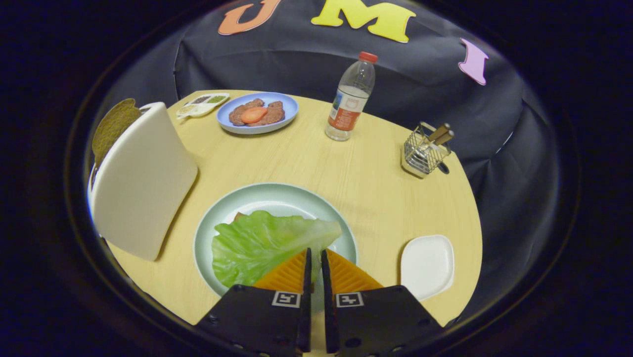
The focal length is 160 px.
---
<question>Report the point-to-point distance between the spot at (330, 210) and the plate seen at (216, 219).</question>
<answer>Approximately 15.4 cm</answer>
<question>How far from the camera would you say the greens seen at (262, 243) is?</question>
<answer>Approximately 15.8 cm</answer>
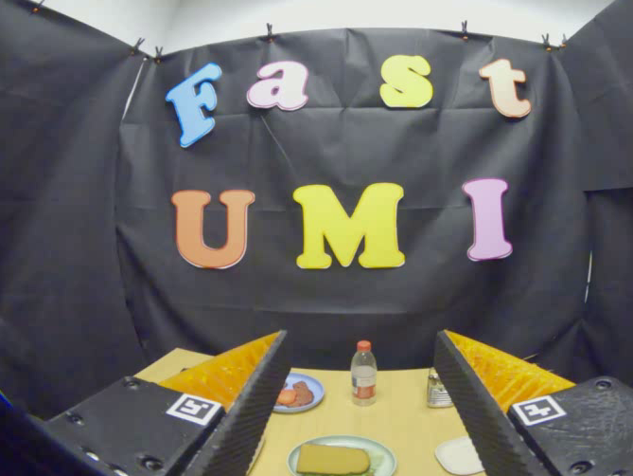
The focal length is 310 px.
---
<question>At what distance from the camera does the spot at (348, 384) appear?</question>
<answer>Approximately 79.5 cm</answer>
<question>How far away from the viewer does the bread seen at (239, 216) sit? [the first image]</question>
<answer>Approximately 18.2 cm</answer>
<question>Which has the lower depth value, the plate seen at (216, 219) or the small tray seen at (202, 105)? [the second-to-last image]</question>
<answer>The plate</answer>
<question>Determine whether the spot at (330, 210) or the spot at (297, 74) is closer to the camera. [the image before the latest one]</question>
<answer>The spot at (330, 210)</answer>
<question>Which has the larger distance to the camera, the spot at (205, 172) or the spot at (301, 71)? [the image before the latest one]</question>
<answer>The spot at (301, 71)</answer>
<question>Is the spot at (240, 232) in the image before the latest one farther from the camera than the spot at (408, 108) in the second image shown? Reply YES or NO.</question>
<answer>NO</answer>
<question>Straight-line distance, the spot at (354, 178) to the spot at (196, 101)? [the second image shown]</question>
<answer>Approximately 68.0 cm</answer>
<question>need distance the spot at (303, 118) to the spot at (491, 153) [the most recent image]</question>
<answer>Approximately 66.6 cm</answer>
